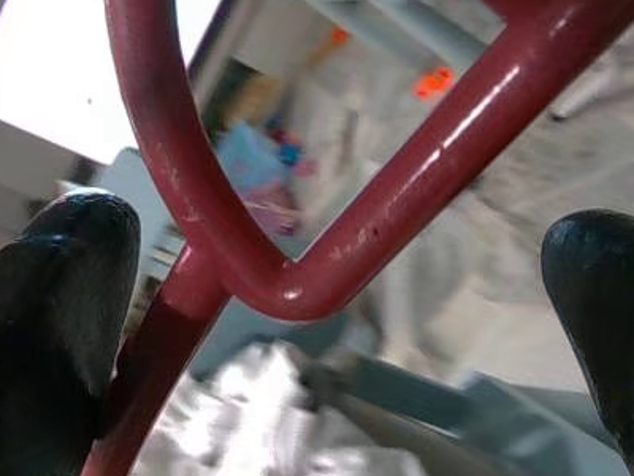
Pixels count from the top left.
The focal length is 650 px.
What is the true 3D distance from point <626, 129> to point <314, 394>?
84 centimetres.
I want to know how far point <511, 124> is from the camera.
7 centimetres.
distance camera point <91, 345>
8 centimetres.
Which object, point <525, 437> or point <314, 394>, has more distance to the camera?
Point <525, 437>.
